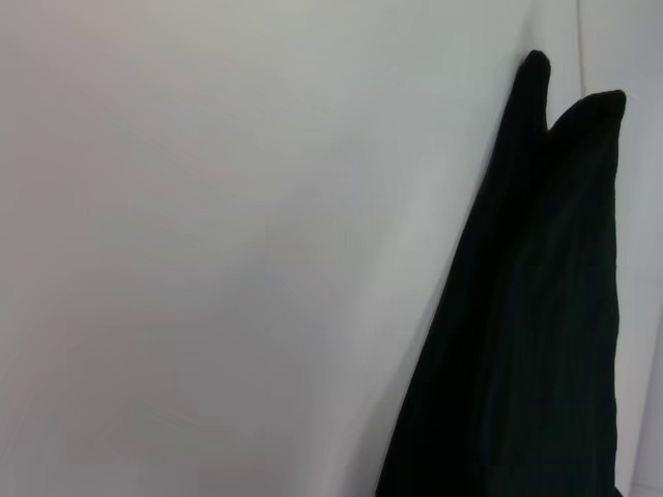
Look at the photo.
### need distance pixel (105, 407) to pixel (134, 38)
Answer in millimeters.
About 53 millimeters.

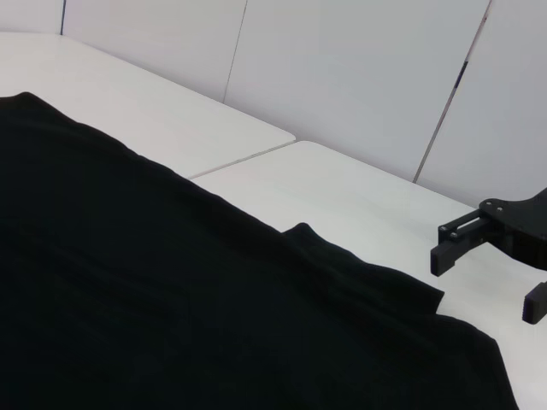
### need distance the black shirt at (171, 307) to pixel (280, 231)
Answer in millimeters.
About 194 millimeters.

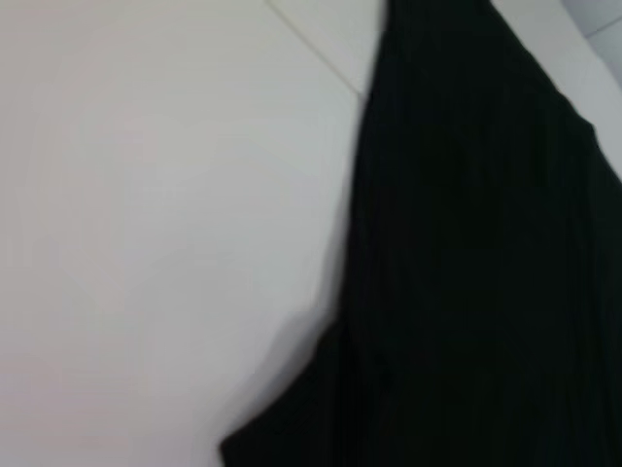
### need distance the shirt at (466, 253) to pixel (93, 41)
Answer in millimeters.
About 242 millimeters.

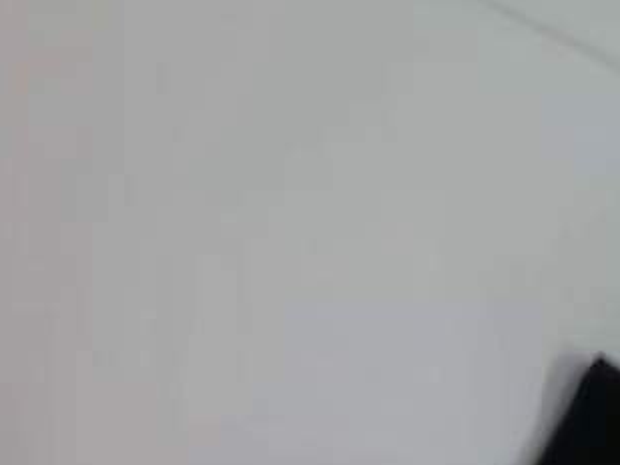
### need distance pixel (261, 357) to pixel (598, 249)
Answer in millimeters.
About 112 millimeters.

